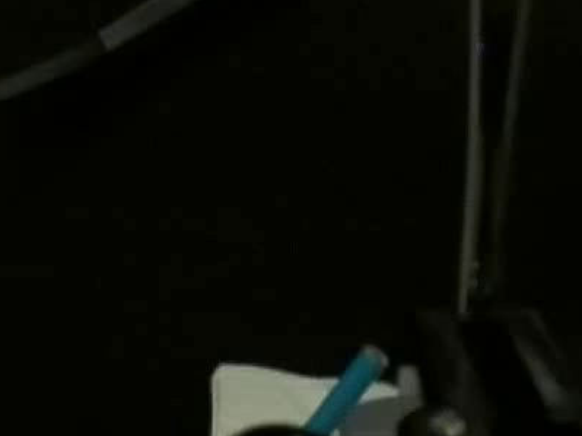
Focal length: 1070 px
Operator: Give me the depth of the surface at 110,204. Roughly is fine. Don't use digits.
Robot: thirty-eight centimetres
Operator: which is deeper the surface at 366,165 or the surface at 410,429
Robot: the surface at 366,165
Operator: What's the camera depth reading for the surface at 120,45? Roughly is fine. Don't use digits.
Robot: thirty-seven centimetres
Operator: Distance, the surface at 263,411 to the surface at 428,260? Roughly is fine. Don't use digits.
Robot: eight centimetres
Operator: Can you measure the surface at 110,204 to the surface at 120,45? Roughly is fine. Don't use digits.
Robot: six centimetres
